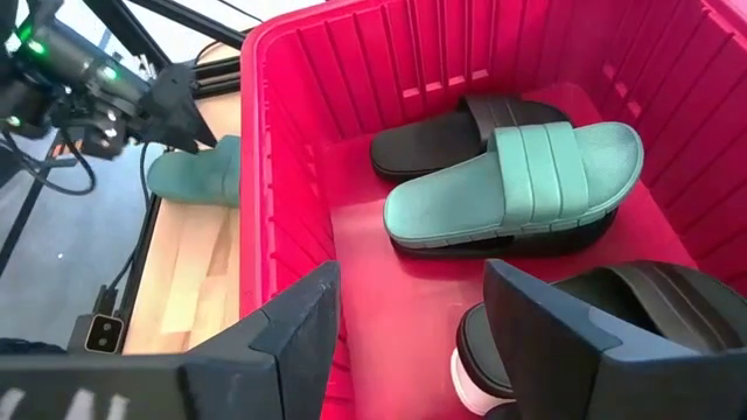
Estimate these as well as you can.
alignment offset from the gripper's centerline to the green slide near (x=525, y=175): right: 4.9 inches, down: 1.4 inches
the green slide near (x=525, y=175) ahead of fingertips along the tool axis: 9.5 inches
